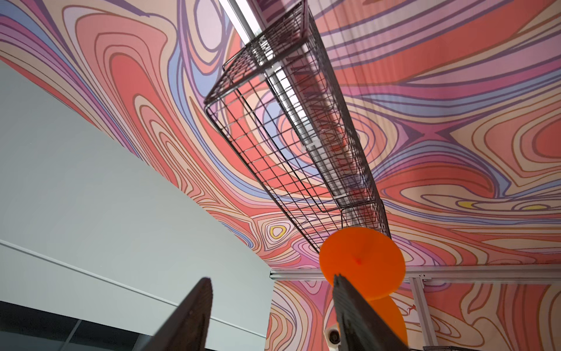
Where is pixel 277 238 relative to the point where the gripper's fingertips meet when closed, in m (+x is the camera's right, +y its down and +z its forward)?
(0.031, 0.173, 0.648)

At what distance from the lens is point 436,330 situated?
1.837 ft

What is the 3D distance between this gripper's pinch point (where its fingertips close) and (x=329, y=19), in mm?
302

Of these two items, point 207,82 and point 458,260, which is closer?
point 207,82

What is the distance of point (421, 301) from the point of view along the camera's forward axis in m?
0.598

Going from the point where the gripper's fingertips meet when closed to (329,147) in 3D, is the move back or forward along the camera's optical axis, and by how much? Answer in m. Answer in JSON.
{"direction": "forward", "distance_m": 0.258}

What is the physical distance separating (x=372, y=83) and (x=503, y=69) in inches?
6.00

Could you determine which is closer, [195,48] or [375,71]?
[375,71]

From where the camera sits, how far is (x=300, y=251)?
77.0 centimetres

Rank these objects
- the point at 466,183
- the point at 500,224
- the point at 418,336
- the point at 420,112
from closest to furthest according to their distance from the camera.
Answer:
the point at 420,112 → the point at 466,183 → the point at 500,224 → the point at 418,336

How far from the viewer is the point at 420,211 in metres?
0.478

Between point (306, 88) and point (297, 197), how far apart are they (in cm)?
31.0

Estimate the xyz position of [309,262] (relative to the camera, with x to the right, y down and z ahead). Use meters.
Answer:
(0.166, 0.337, 0.814)

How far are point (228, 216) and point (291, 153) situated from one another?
0.381m

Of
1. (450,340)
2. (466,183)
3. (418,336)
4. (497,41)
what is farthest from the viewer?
(418,336)

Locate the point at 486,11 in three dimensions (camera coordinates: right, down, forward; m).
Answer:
(0.246, -0.173, 0.223)

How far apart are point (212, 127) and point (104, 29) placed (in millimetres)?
221

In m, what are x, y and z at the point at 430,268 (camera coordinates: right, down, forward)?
(0.520, 0.279, 0.632)

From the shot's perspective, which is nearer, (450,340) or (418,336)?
(450,340)

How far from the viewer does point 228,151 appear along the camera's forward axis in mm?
477

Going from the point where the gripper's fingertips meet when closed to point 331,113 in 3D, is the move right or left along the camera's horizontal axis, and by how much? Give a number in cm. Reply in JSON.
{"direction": "right", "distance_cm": 10.8}

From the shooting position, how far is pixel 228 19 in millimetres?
278

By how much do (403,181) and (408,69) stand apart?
0.230m

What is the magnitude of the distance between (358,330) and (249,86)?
0.346m

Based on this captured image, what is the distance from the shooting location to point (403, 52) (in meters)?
0.265

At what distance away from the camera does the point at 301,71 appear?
0.944ft

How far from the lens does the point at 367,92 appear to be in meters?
0.313
